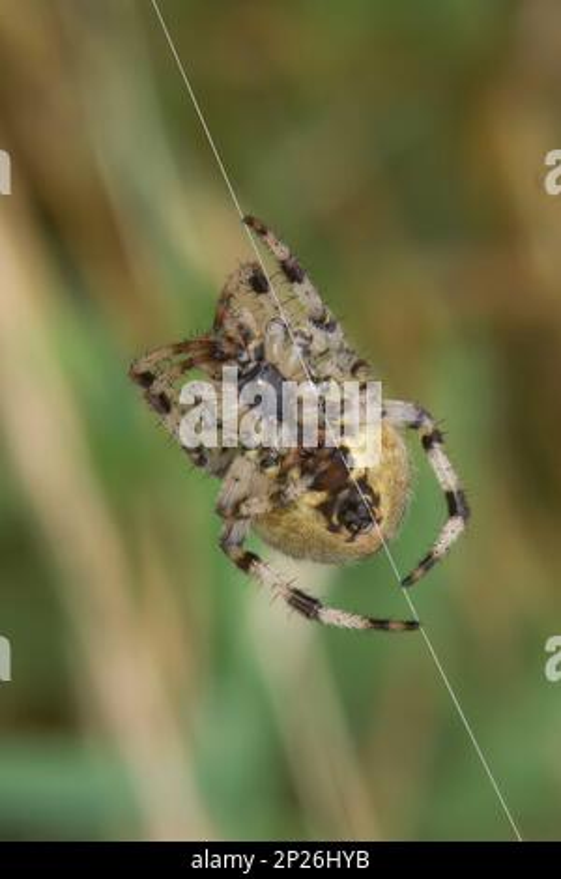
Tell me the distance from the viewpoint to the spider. 10.9 centimeters.
